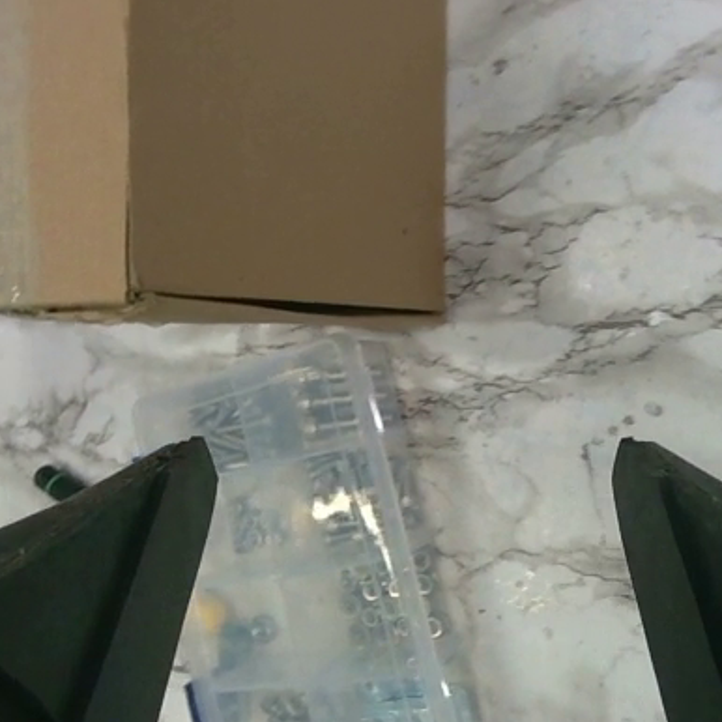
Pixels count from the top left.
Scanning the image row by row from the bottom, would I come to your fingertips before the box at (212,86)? Yes.
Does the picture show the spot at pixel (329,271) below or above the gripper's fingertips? Above.
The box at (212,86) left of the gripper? Yes.
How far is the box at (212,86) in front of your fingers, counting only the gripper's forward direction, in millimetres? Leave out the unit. 112
